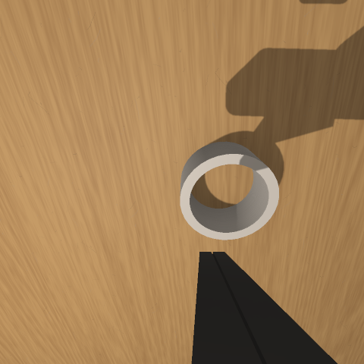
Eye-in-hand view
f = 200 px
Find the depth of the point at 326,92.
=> 8.0 inches
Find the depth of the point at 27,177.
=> 9.6 inches
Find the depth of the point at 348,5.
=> 6.9 inches
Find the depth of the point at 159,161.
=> 9.2 inches
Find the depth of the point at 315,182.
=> 9.6 inches
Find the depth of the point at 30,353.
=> 16.0 inches
